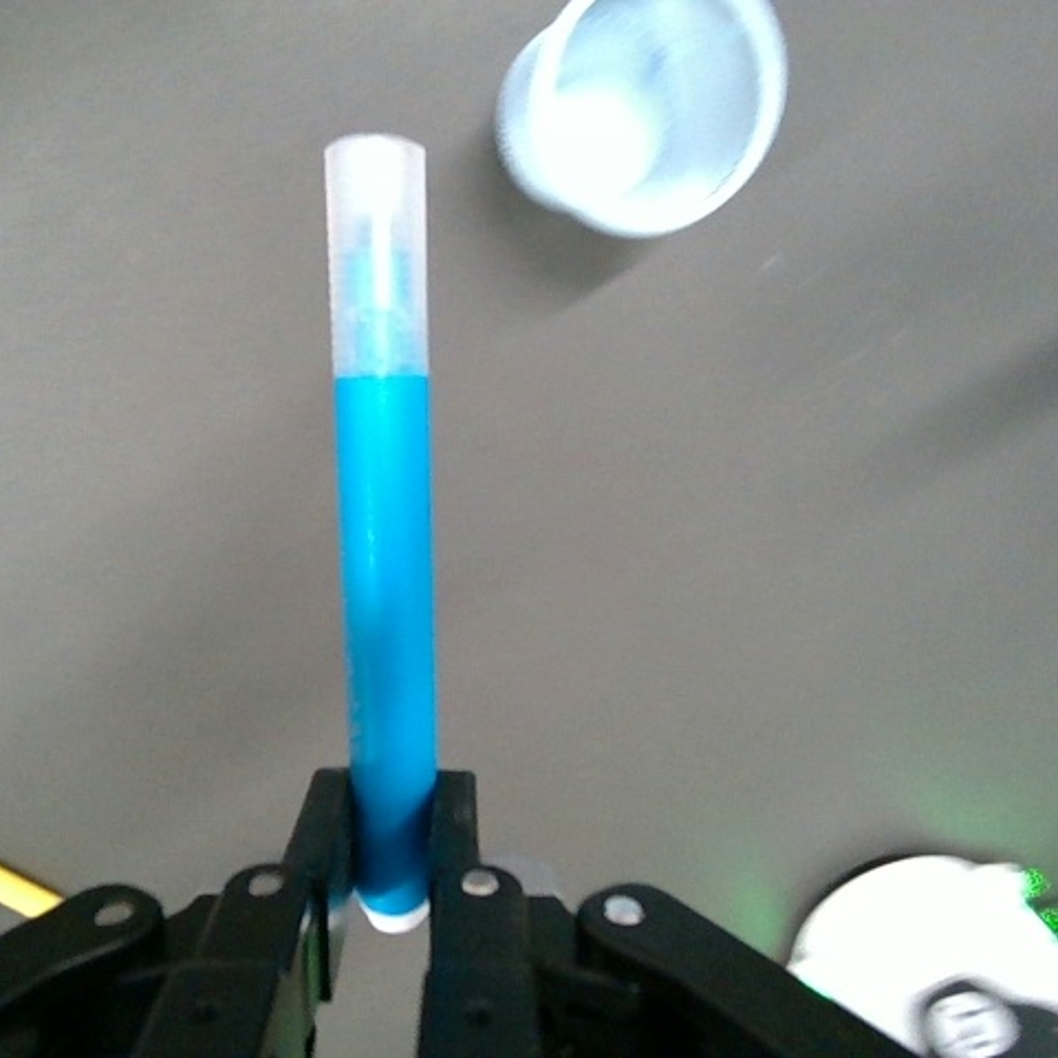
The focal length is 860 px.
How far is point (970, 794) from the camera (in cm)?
58.8
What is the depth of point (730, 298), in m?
0.43
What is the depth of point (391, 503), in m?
0.13
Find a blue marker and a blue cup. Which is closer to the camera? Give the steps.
Blue marker: at (384, 596), depth ≈ 13.6 cm
Blue cup: at (649, 115), depth ≈ 38.7 cm
Comparison: 13.6 < 38.7
Closer to the camera: blue marker
